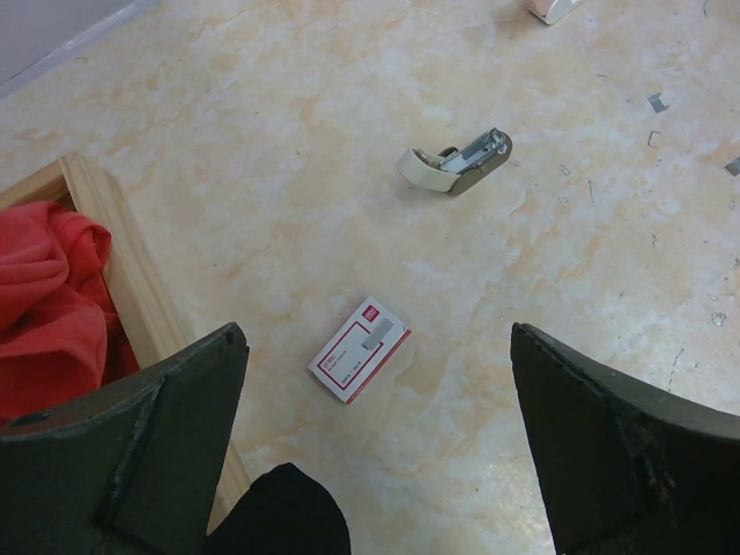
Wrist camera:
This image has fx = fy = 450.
How wide does the red-and-white box measure?
A: 2.1 cm
B: 7.1 cm
C: 3.9 cm
D: 13.0 cm
C
Can you estimate how long the red-and-white box is?
A: 3.9 cm
B: 2.3 cm
C: 6.8 cm
D: 11.6 cm
C
camera to the wooden tray distance pls
A: 62.0 cm
B: 111.6 cm
C: 19.2 cm
D: 34.5 cm
D
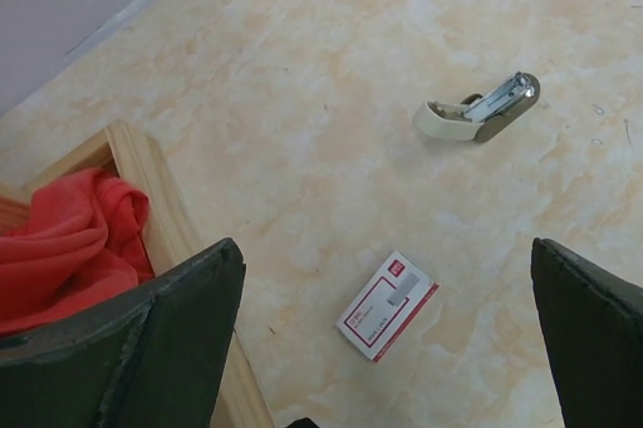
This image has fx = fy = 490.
How wide does the small red-and-white box measure?
A: 6.3 cm
B: 2.6 cm
C: 4.0 cm
C
Can you estimate how long the small red-and-white box is?
A: 4.3 cm
B: 6.8 cm
B
camera to the small red-and-white box distance pls
A: 33.9 cm
B: 109.8 cm
C: 61.0 cm
A
